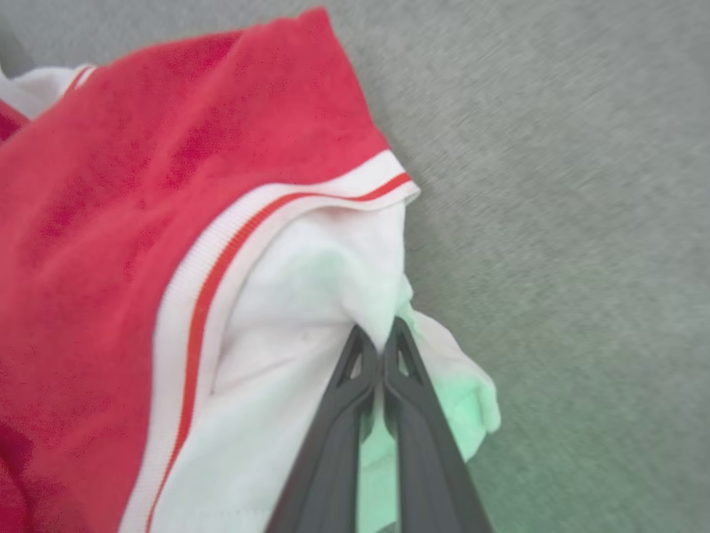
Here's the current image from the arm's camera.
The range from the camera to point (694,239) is 13.9cm.
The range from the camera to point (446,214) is 14.8cm.
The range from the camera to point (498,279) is 14.0cm.
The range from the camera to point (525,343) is 13.3cm.
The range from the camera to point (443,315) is 13.8cm.
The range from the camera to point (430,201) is 14.9cm.
